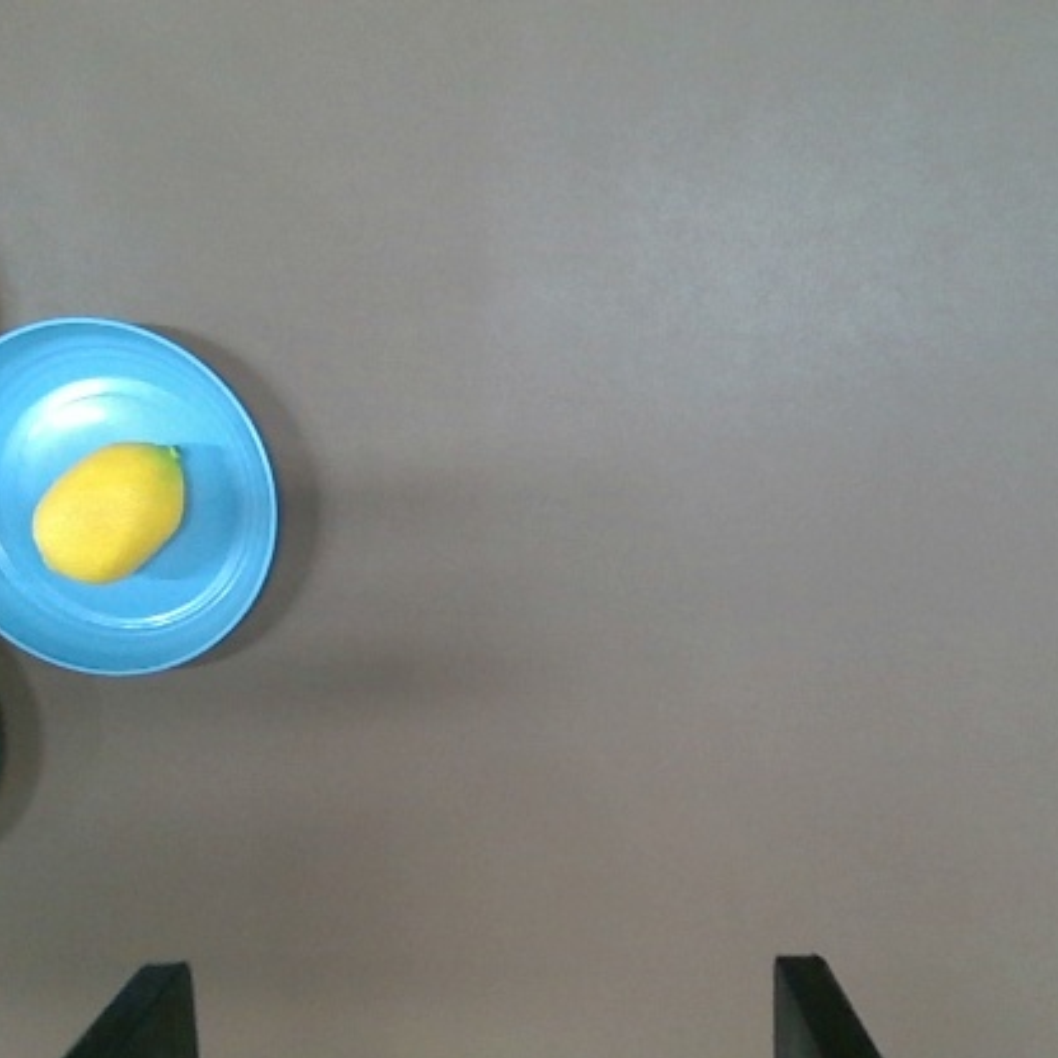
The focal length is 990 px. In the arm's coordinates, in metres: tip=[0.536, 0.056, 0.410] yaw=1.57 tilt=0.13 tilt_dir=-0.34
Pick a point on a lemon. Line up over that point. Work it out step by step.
Lemon: pixel (108, 515)
Spot straight below the gripper: (558, 547)
Gap right in the picture ≈ -0.232 m
Gap up in the picture ≈ 0.029 m
Picture right, in the arm's axes = (cos(yaw), sin(yaw)) = (cos(1.57), sin(1.57)) = (0.001, 1.000)
Picture up, in the arm's axes = (-sin(yaw), cos(yaw)) = (-1.000, 0.001)
Move = gap right × picture right + gap up × picture up = -0.232 × (0.001, 1.000) + 0.029 × (-1.000, 0.001) = (-0.029, -0.232) m
Target = tip + move = (0.536, 0.056) + (-0.029, -0.232) = (0.507, -0.176) m
Length of the move = √((-0.029)² + (-0.232)²) = 0.234 m
Already lined up (within 0.02 m)? 0.234 ≥ 0.02, so no
